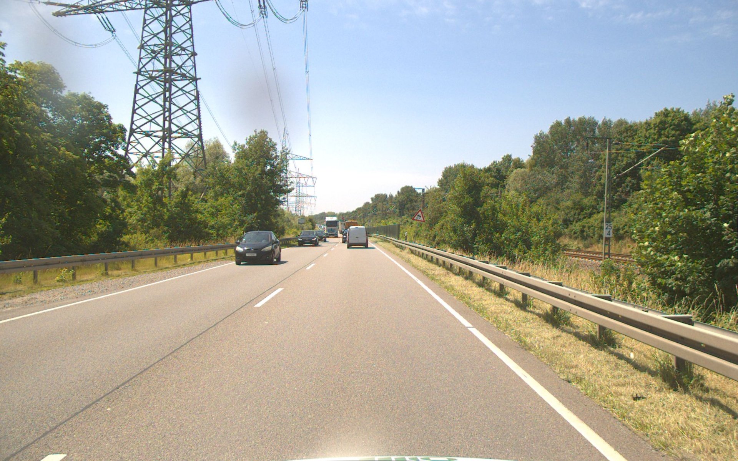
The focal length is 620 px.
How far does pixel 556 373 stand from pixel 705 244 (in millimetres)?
6983

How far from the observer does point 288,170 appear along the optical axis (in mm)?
58990

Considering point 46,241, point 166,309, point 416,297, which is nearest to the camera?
point 166,309

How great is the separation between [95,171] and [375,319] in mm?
30188

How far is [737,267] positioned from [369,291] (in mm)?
7781

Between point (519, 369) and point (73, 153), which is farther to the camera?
point (73, 153)

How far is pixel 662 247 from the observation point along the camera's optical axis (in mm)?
12508

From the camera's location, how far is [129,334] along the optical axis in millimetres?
8846

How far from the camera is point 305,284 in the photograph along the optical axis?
16860mm

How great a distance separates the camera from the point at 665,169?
12376 millimetres

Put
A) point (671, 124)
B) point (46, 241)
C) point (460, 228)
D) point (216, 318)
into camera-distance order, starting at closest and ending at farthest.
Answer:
1. point (216, 318)
2. point (46, 241)
3. point (460, 228)
4. point (671, 124)

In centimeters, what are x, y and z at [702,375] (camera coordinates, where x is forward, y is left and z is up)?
(596, -314, -136)

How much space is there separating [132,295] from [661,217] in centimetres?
1191

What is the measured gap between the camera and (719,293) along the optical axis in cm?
1193

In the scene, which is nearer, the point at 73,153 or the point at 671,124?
the point at 73,153

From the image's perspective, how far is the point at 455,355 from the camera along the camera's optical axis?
7511 mm

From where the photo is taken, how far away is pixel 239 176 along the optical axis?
193ft

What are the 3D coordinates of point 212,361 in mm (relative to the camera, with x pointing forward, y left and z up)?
(7052, 1848, -1459)

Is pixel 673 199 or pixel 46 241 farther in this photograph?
pixel 46 241

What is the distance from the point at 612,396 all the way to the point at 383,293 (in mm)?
9228

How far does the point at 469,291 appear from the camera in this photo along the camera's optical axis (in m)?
14.0

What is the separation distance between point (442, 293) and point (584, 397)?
29.3 ft

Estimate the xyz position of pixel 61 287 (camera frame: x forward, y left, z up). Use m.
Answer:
(16.56, 8.37, -1.56)
